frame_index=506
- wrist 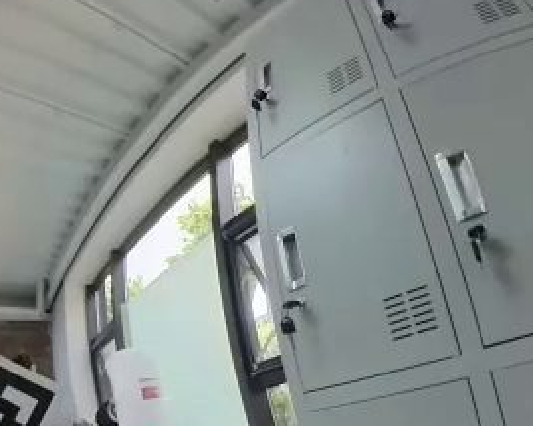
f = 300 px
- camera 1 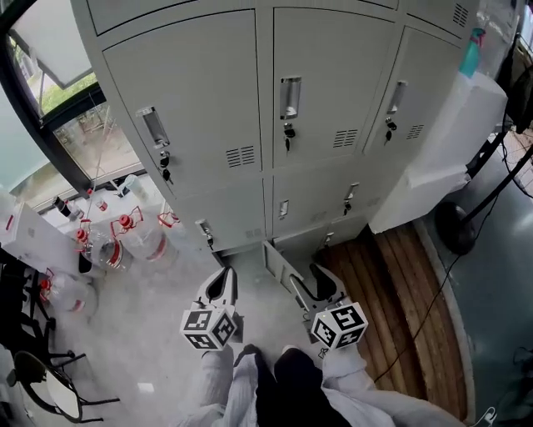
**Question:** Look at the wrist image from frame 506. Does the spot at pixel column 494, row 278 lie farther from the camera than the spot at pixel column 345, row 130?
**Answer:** No

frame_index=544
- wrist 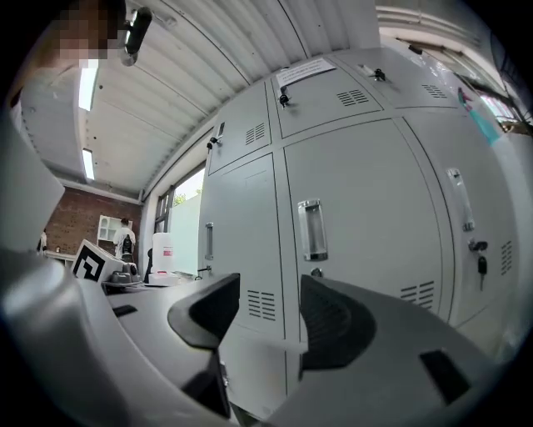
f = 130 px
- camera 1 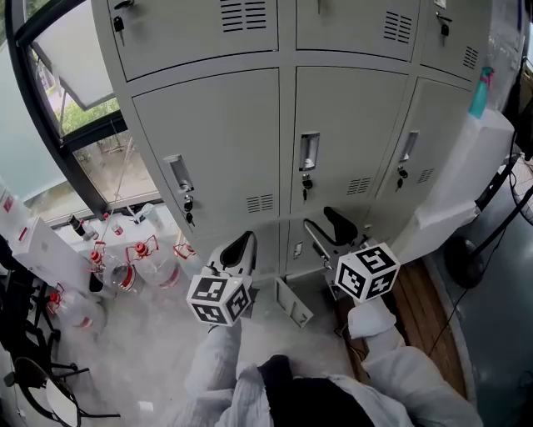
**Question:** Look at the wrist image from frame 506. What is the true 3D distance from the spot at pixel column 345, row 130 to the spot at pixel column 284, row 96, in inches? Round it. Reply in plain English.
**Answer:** Best guess: 8 inches.

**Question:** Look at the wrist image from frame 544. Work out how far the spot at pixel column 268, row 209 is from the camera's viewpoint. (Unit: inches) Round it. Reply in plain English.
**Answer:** It's about 11 inches away.

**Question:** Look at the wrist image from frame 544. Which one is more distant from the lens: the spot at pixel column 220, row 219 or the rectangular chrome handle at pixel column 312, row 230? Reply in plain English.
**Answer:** The spot at pixel column 220, row 219.

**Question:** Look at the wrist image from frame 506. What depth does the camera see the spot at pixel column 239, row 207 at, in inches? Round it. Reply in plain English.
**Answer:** The camera is 79 inches from the spot at pixel column 239, row 207.

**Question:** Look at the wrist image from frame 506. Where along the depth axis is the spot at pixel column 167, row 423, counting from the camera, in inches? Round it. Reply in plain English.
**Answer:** The spot at pixel column 167, row 423 sits about 53 inches away.

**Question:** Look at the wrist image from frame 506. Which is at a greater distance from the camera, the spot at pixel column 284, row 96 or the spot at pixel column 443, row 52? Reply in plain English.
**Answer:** I'd go with the spot at pixel column 284, row 96.

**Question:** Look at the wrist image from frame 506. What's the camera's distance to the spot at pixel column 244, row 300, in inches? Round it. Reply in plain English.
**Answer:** 66 inches, roughly.

